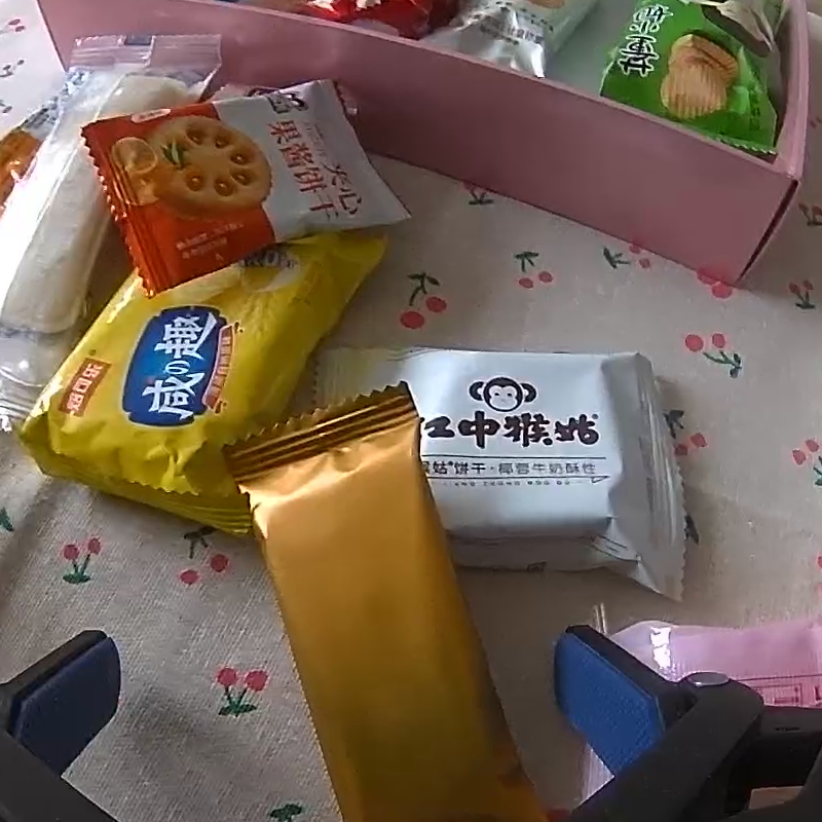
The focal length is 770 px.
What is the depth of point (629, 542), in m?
0.15
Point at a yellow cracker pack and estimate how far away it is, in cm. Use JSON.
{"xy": [197, 383], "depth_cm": 16.5}
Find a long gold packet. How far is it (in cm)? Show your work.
Location: (393, 620)
Edges: (296, 669), (467, 614)
Span in the image = √((467 - 296)² + (669 - 614)²) = 180 px
Real span ≈ 3.4 cm
Depth = focal length · real span / span in the image = 770 · 3.4 / 180 = 14.5 cm
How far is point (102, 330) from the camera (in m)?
0.18
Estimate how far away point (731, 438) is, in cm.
17.9
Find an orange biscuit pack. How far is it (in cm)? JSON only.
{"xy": [218, 188], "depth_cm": 17.7}
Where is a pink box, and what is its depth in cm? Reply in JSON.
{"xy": [341, 54], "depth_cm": 19.7}
